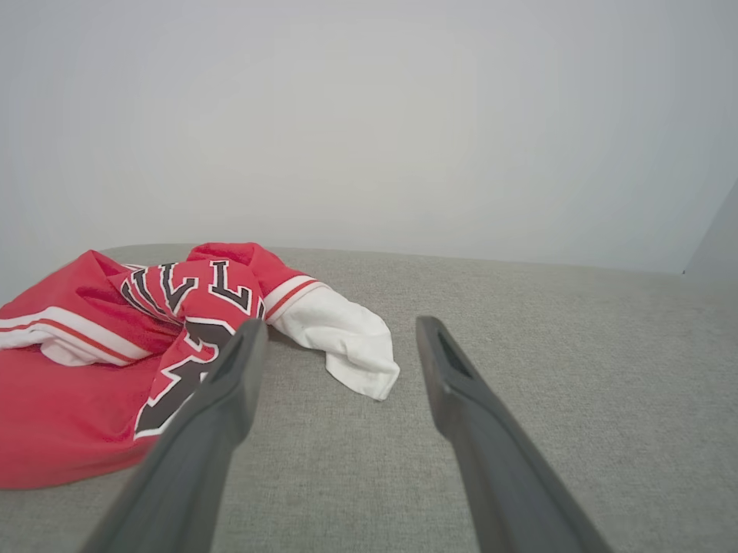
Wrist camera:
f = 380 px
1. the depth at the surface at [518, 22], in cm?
49.0 centimeters
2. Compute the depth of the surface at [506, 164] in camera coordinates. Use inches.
23.2 inches
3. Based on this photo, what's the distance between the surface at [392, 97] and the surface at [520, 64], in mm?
180 millimeters
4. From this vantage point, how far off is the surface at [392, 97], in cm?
52.2 centimeters
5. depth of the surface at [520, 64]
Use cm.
51.6 centimeters
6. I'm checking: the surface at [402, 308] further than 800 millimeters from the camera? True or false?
False
